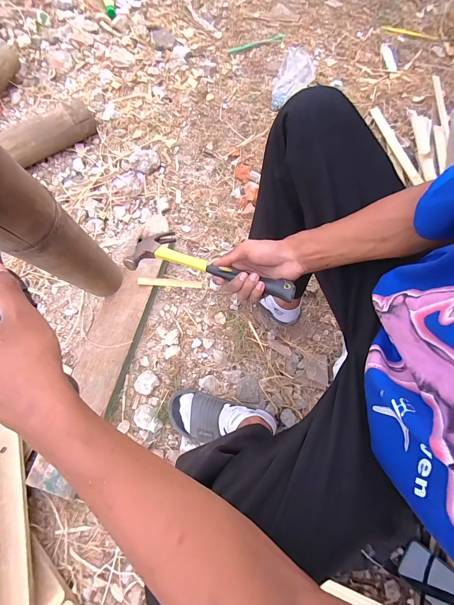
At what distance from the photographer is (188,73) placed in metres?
1.033

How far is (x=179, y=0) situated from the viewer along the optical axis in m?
1.145

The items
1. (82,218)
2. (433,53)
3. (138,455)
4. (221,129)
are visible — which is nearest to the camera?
(138,455)

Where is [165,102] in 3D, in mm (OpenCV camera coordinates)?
(-212, -688, 998)

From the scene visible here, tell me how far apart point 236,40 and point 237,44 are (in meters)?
0.018

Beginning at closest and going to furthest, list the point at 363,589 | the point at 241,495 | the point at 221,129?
1. the point at 241,495
2. the point at 363,589
3. the point at 221,129

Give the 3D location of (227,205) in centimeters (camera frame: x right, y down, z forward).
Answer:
(0.1, -29.1, 87.7)

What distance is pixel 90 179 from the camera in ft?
2.950

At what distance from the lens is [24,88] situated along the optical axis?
39.12 inches

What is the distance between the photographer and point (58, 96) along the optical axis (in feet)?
3.298

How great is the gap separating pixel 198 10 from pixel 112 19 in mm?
334

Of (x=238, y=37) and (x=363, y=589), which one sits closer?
(x=363, y=589)

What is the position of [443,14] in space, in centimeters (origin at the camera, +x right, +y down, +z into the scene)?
(82.9, -110.7, 112.6)

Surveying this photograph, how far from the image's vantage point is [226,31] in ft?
3.630

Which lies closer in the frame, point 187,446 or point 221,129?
point 187,446

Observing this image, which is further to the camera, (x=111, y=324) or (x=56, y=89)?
(x=56, y=89)

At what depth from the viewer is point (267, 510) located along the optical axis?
0.305m

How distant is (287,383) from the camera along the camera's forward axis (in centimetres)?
74.5

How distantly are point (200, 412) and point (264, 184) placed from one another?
50.1 centimetres

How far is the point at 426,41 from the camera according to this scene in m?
1.090

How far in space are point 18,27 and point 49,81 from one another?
11.90 inches

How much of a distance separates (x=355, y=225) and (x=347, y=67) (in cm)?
102.2

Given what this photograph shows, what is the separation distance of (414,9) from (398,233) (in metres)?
1.424
